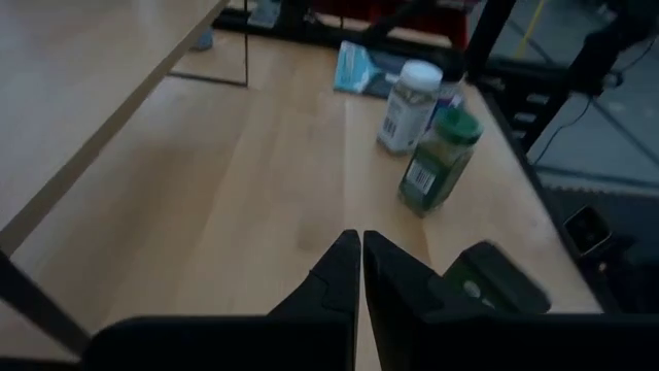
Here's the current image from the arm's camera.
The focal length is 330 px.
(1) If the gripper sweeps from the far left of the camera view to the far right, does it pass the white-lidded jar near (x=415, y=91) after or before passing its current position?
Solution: after
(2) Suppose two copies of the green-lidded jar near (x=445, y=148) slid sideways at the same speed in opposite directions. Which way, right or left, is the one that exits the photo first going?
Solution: right
